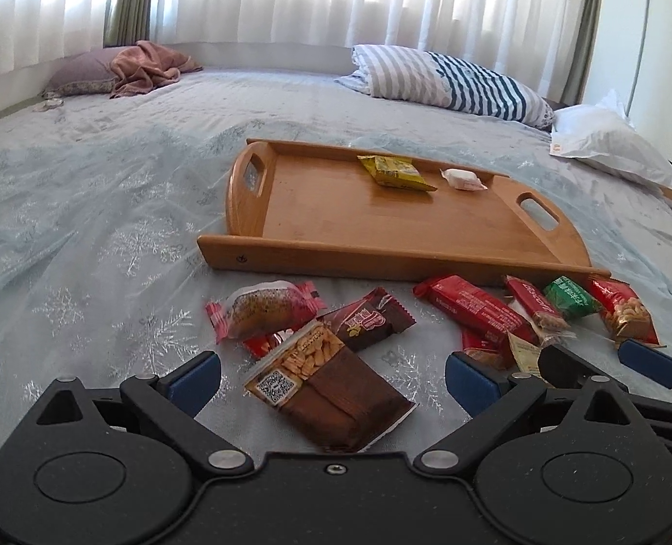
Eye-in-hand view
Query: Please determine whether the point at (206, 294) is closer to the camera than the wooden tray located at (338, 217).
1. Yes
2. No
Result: 1. Yes
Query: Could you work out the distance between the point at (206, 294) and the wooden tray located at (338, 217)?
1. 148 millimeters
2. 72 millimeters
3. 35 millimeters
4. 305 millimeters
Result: 1. 148 millimeters
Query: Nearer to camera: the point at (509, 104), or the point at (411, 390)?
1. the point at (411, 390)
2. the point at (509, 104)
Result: 1. the point at (411, 390)
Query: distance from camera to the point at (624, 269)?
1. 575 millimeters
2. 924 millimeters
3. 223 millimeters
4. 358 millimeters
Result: 4. 358 millimeters
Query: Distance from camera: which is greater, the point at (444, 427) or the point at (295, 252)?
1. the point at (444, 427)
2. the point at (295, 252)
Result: 2. the point at (295, 252)
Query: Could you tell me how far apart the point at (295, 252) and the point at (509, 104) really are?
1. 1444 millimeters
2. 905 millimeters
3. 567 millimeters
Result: 1. 1444 millimeters
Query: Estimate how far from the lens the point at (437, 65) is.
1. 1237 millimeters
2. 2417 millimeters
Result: 1. 1237 millimeters
